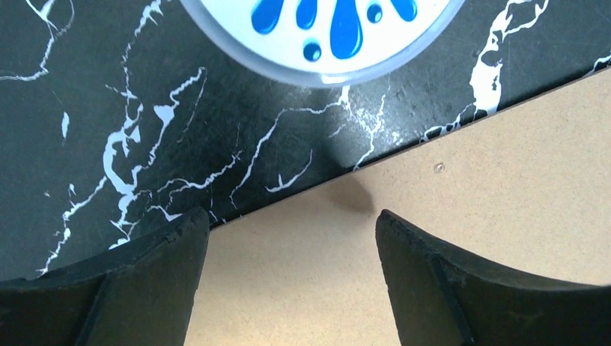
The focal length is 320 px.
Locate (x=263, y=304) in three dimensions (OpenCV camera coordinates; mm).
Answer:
(-22, 70, 171)

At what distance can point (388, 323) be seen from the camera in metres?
0.189

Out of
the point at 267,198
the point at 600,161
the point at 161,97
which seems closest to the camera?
the point at 161,97

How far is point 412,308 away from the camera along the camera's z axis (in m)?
0.103

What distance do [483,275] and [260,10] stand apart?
0.073 meters

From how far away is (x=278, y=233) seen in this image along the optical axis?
0.516 ft

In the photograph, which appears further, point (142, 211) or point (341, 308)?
point (341, 308)

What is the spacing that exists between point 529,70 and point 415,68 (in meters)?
0.055

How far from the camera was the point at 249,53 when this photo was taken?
0.208 ft

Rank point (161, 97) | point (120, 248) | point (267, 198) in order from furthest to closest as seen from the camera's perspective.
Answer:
point (267, 198)
point (161, 97)
point (120, 248)

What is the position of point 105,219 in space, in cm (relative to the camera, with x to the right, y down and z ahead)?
(-9.0, 2.1, 14.2)

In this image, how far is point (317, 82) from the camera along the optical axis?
0.068m

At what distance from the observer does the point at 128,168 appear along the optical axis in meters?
0.136

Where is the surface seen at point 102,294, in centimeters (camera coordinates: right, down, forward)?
(-4.3, 2.6, 6.6)

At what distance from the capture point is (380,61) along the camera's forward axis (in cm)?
6.8

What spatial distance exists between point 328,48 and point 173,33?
0.083m

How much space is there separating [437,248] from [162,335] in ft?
0.286

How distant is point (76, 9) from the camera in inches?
4.46

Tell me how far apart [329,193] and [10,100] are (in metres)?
0.135

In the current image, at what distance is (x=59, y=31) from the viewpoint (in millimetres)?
115

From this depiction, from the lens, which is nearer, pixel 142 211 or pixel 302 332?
pixel 142 211

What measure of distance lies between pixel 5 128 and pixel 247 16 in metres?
0.125

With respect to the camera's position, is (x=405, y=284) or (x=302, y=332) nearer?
(x=405, y=284)
